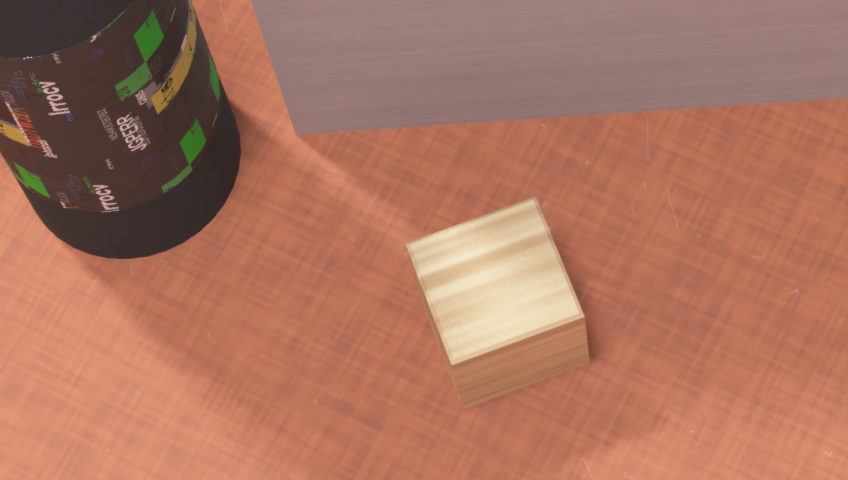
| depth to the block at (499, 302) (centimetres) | 82 |
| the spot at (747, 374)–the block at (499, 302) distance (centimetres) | 9 |
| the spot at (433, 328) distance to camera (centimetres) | 85 |
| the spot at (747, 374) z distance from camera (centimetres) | 85 |
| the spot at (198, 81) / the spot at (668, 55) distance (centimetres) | 15 |
